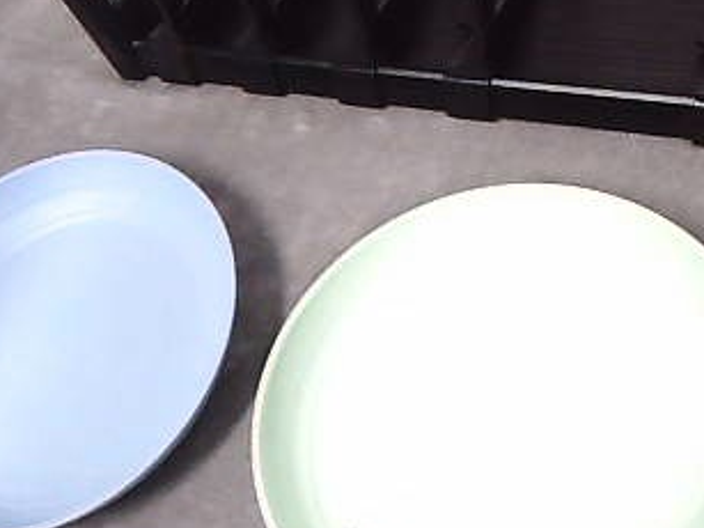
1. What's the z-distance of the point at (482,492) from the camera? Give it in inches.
Approximately 15.8 inches
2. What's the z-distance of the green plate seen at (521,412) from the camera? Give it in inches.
Approximately 16.3 inches
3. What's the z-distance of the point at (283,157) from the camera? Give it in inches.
Approximately 20.5 inches
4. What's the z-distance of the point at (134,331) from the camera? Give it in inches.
Approximately 19.4 inches
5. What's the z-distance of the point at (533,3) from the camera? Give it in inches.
Approximately 20.1 inches
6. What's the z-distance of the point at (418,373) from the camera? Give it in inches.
Approximately 17.2 inches
